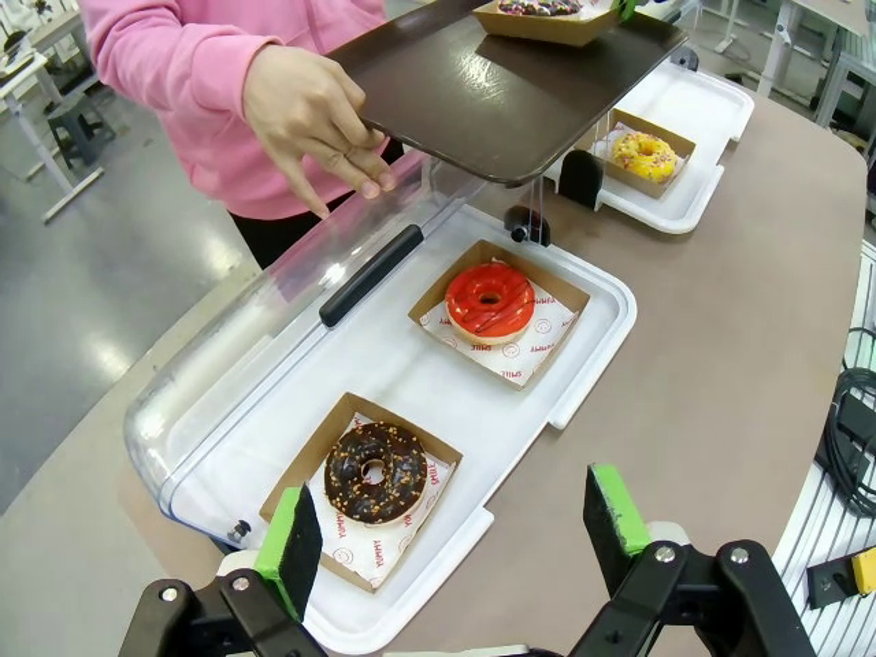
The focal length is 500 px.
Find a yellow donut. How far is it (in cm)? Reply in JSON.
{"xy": [646, 156], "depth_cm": 60.2}
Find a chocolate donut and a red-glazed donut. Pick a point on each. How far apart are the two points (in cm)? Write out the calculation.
Chocolate donut: pixel (370, 503), depth: about 40.3 cm
Red-glazed donut: pixel (490, 297), depth: about 51.1 cm
Offset across the image: about 21.4 cm
Depth offset = 51.1 - 40.3 = 10.8 cm
Distance = sqrt(offset across the image^2 + depth offset^2) = sqrt(21.4^2 + 10.8^2) = 24.0 cm
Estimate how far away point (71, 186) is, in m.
2.317
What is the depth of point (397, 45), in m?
0.463
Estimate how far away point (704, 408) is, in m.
0.452
